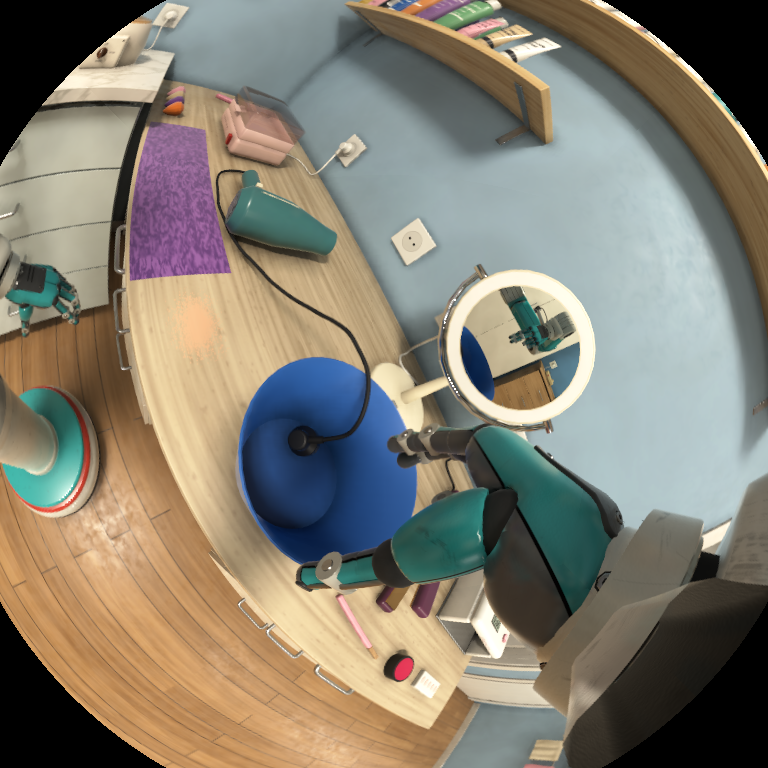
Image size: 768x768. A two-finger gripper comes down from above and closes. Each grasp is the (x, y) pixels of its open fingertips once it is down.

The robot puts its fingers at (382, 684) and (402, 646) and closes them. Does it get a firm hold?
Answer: Yes

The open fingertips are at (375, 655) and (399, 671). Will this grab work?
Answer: No

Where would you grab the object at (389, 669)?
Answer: [[386, 683], [405, 649]]

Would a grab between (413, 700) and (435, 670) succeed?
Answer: Yes

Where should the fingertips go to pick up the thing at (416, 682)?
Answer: [[415, 696], [431, 672]]

